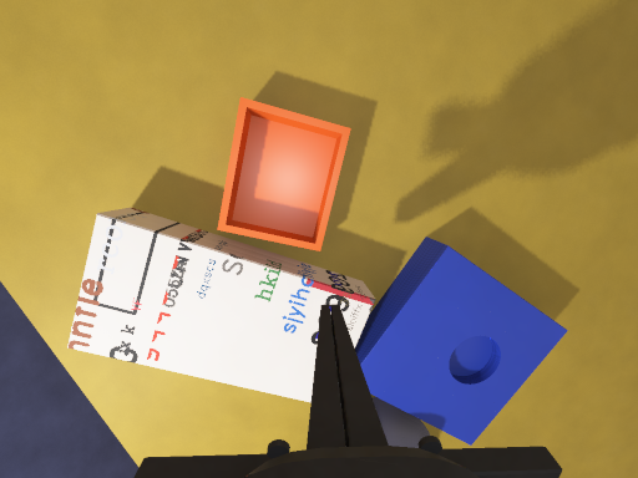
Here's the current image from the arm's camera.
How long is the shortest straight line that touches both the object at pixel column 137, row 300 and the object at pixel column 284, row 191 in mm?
9
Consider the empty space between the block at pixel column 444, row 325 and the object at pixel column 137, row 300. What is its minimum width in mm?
6
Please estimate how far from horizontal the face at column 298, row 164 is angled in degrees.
0
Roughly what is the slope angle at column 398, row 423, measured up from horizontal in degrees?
90
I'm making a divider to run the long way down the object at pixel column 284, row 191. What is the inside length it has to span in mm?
66
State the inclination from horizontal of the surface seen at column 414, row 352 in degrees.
0
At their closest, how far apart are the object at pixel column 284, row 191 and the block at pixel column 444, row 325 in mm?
65
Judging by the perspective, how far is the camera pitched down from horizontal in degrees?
76
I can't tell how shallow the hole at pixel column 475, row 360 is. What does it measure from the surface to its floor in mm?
8
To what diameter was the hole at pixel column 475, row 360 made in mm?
38
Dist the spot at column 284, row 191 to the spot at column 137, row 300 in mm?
106
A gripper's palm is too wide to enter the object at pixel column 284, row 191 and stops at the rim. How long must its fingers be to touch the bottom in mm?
19
